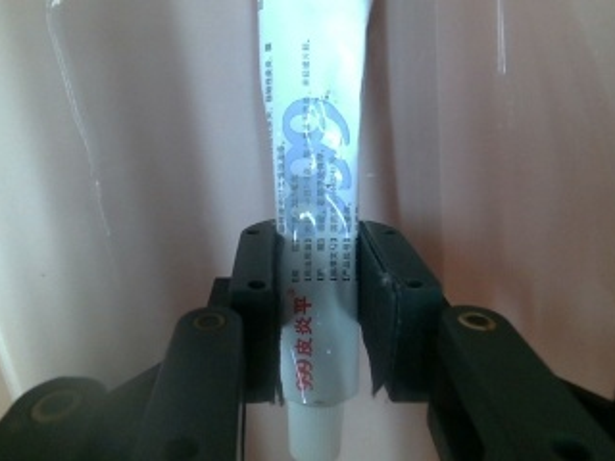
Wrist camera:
white tube position in the image:
x=316, y=145
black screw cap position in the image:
black screw cap not visible
